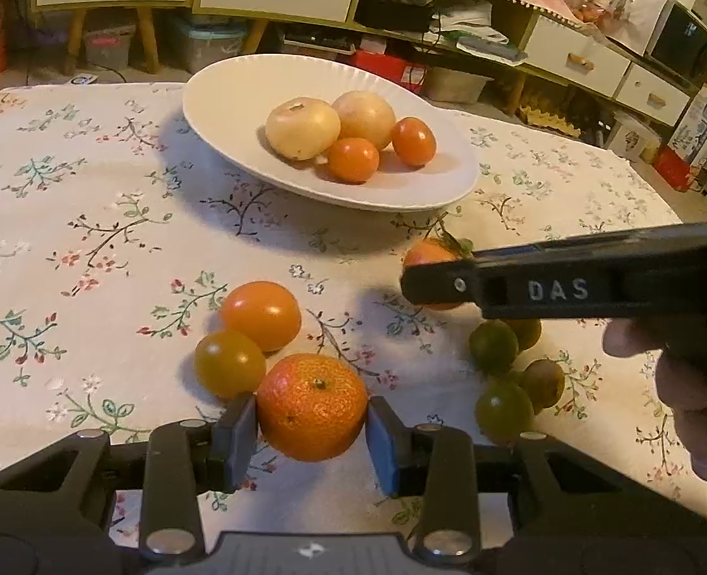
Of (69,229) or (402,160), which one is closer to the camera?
(69,229)

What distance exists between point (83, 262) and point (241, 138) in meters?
0.134

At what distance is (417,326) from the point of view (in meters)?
0.259

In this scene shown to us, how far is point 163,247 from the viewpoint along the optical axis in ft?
0.788

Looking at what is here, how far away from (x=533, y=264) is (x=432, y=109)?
279mm

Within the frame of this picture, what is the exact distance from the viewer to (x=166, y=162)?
282 millimetres

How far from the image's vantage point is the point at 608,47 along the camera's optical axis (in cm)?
124.6

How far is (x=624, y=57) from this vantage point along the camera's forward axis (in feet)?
4.203

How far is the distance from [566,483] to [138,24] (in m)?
1.230

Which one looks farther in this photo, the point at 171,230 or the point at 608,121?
the point at 608,121

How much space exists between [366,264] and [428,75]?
1149mm

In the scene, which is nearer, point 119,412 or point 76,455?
point 76,455

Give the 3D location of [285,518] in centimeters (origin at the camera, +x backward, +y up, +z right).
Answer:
(-16.6, -9.0, -2.5)

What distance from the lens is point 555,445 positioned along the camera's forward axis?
3.57 inches

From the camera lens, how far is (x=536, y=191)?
0.407 metres

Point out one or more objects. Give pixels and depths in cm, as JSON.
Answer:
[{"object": "plain orange mandarin", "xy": [313, 406], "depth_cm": 13.8}, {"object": "orange tomato", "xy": [262, 314], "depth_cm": 20.4}, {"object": "floral tablecloth", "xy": [28, 256], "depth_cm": 20.5}, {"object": "plate", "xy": [224, 117], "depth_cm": 29.9}]

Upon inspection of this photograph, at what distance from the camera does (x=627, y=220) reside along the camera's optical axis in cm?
44.4

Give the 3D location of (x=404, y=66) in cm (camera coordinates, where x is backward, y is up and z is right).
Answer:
(-117.6, 59.8, 14.8)
